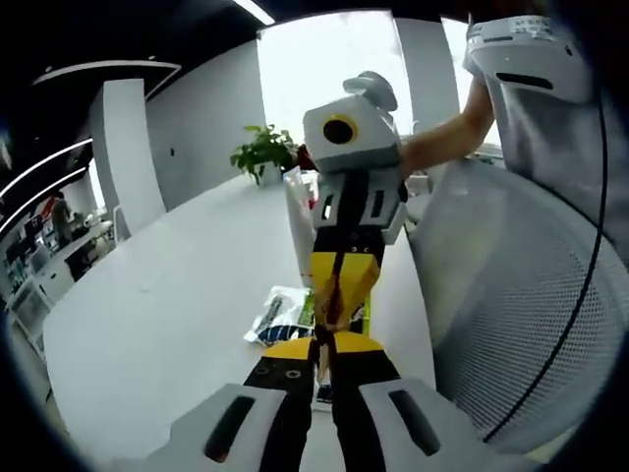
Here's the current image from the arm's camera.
The spot at 363,215 lies at roughly 15.1 centimetres from the camera.
In camera coordinates, the green potted plant located at 261,152 has a depth of 98.5 centimetres.
Between the white tabletop located at 167,305 and the thin brown sachet located at 327,295, the one lying at greater depth is the white tabletop.
The spot at 263,153 appears at a camera distance of 98.1 centimetres.
The image puts the spot at 398,244 at a depth of 41.3 centimetres.
Comparing the spot at 418,153 with the spot at 248,176, the nearer to the camera is the spot at 418,153.
Between the spot at 311,164 and the spot at 198,174, the one more in the foreground is the spot at 311,164.
